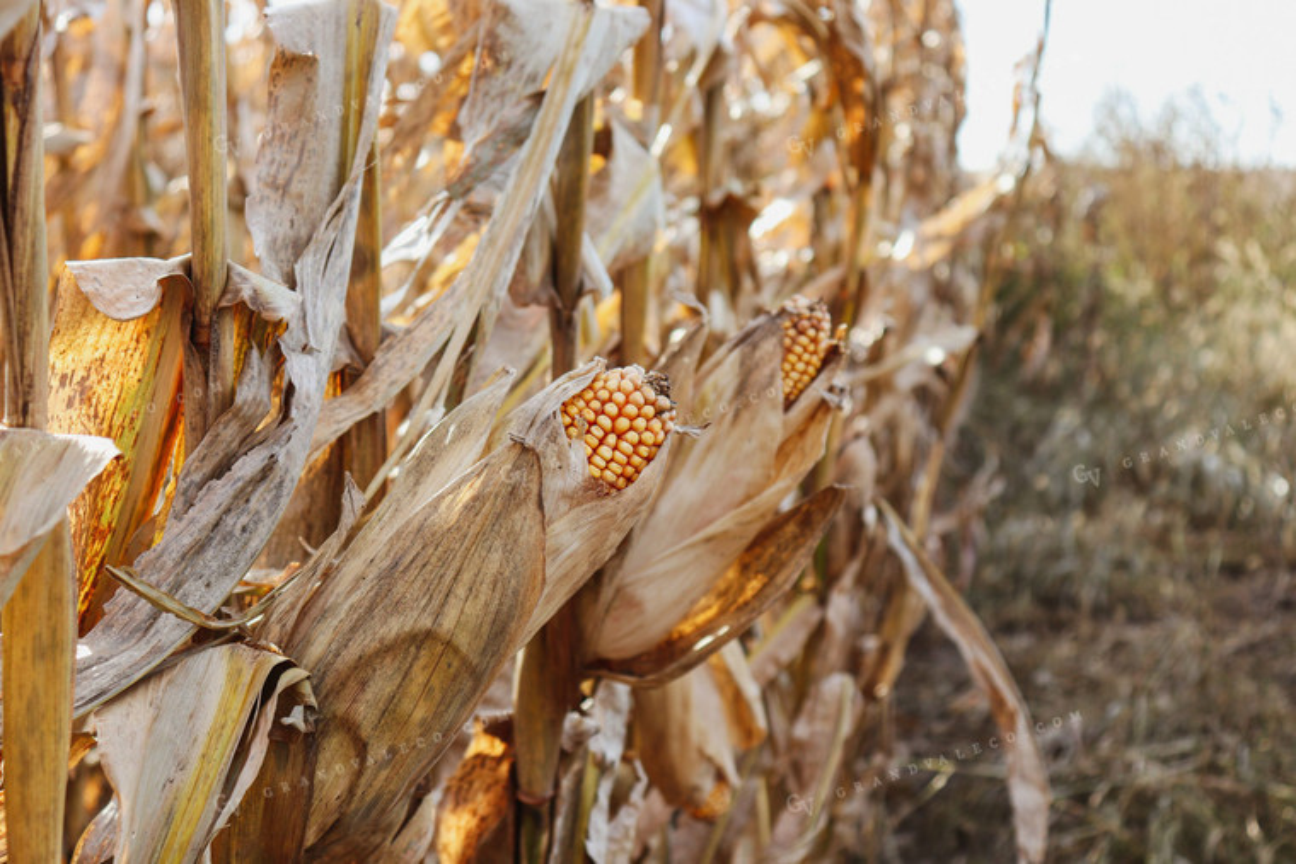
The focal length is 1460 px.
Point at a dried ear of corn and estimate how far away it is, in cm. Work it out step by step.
Pixel: (440, 602)
Endpoints: (304, 840), (597, 363)
Size in pixels = sqrt((597 - 304)**2 + (840 - 363)**2) = 560 px
Actual size ~ 21.1 cm
Distance = focal length * actual size / size in pixels = 1460 * 21.1 / 560 = 55.0 cm
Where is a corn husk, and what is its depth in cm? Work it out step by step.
Pixel: (713, 501)
Endpoints: (638, 672), (778, 317)
Size in pixels = sqrt((778 - 638)**2 + (672 - 317)**2) = 382 px
Actual size ~ 17.9 cm
Distance = focal length * actual size / size in pixels = 1460 * 17.9 / 382 = 68.4 cm
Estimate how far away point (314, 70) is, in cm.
61.5
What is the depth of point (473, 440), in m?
0.57
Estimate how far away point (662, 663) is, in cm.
68.5
